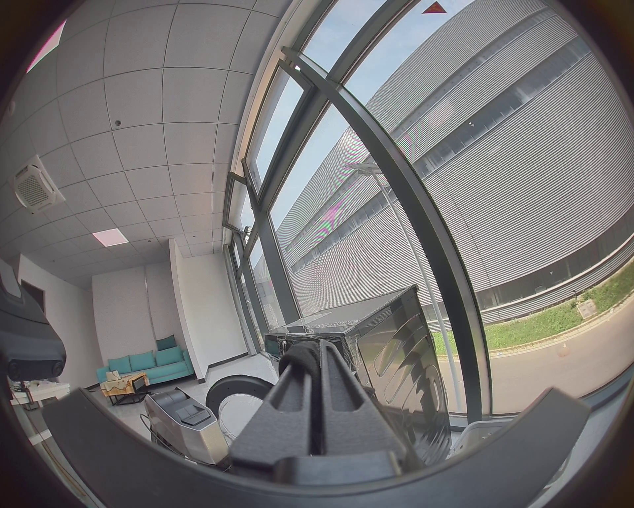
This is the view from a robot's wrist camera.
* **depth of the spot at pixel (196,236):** 3.408 metres
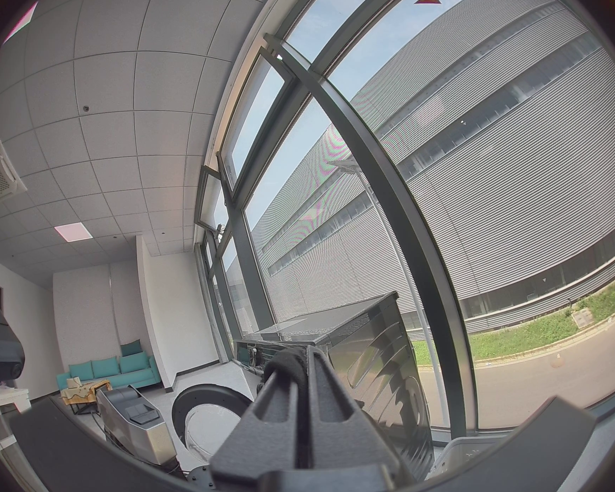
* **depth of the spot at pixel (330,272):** 1.061 metres
